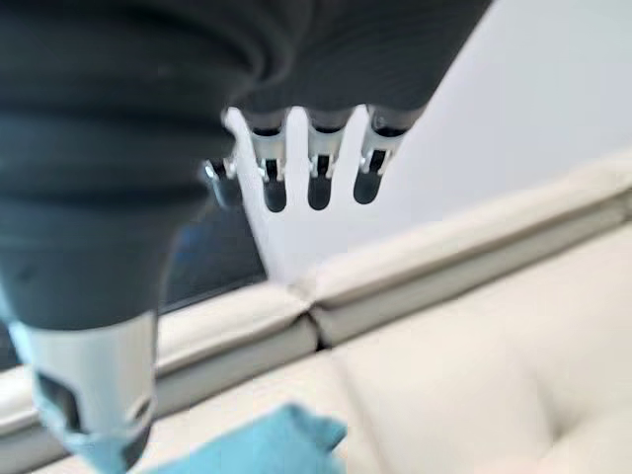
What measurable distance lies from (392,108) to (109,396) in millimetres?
97

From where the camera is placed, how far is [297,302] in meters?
0.564

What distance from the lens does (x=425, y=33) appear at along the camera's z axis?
60mm

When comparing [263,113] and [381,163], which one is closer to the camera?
[263,113]

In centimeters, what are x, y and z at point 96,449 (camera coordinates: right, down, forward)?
(-5.1, 4.9, 7.8)

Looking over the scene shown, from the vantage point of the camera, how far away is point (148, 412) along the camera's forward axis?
0.084 metres

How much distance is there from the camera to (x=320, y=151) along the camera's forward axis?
0.163m

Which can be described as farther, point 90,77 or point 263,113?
point 263,113

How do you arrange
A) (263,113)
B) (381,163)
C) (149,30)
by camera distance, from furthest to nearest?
(381,163), (263,113), (149,30)

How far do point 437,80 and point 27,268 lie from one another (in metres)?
0.091

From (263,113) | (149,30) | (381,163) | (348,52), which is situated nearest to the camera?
(149,30)

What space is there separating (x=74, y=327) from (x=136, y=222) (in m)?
0.026

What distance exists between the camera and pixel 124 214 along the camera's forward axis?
0.052 metres

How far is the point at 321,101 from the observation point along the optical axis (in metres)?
0.075

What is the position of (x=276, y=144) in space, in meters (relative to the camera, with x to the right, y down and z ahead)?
(-0.012, -0.052, 0.152)

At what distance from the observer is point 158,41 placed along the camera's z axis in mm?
41

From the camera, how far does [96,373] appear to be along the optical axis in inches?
2.66

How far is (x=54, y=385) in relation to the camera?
66 mm

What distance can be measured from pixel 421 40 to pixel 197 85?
0.045 meters

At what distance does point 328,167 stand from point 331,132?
0.091 ft

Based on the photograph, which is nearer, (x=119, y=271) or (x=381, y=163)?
(x=119, y=271)

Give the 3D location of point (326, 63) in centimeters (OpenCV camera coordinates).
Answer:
(0.5, -3.9, 6.5)
